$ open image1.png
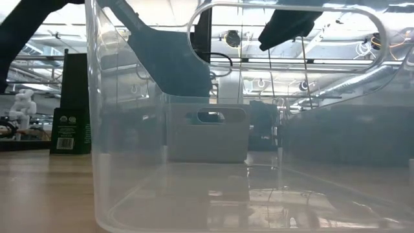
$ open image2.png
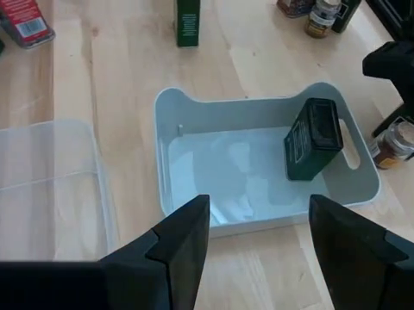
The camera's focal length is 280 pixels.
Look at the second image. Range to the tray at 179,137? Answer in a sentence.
In camera coordinates, the tray at 179,137 has a depth of 33.7 cm.
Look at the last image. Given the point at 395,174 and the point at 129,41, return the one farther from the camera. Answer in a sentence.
Of the point at 395,174 and the point at 129,41, the one with the larger depth is the point at 129,41.
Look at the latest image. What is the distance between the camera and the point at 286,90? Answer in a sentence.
From where the picture was taken, the point at 286,90 is about 38.5 cm away.
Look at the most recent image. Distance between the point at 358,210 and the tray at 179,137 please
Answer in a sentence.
Taking depth into account, the point at 358,210 and the tray at 179,137 are 22.7 cm apart.
